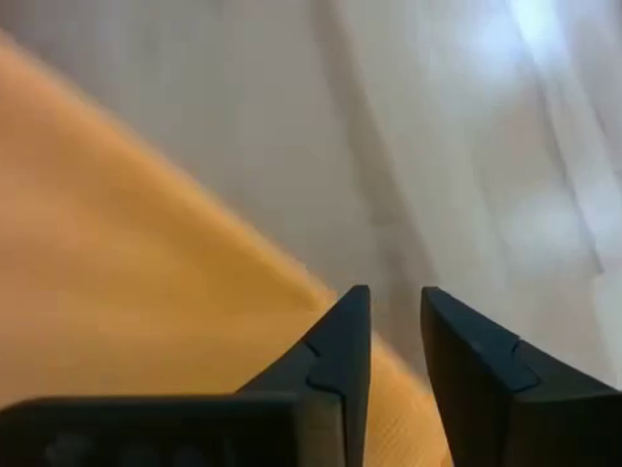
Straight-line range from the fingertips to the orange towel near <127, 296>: 8.4 cm.
